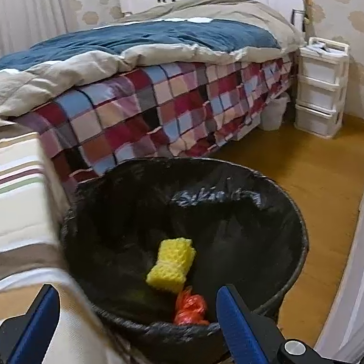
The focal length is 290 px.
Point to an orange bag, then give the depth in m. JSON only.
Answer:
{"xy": [190, 308], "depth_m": 0.335}

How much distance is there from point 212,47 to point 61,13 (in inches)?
75.98

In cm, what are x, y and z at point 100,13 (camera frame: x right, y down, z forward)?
(-71.2, -164.1, 242.3)

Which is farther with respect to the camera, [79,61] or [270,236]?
[79,61]

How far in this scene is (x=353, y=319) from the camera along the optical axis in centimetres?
42.7

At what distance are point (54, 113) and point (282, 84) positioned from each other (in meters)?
1.383

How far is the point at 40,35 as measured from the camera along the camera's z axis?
2015 mm

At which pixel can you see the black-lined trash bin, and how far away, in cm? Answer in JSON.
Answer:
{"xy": [291, 214], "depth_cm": 32.1}

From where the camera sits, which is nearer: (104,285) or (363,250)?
(104,285)

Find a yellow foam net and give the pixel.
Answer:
(170, 264)

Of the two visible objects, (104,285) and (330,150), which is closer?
(104,285)

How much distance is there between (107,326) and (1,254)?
106mm

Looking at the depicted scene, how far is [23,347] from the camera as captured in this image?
0.066m

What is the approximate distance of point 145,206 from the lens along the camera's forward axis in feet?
1.380

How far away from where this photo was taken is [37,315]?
0.271 feet

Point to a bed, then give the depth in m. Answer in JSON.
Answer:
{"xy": [162, 99], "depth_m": 0.801}

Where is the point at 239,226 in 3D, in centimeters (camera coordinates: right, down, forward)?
(7.7, 5.7, 38.6)

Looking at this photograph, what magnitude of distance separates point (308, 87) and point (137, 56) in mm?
1298

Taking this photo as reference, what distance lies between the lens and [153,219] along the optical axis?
423mm

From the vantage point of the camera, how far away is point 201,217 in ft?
1.349

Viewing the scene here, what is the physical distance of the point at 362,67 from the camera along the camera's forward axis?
1.598 meters
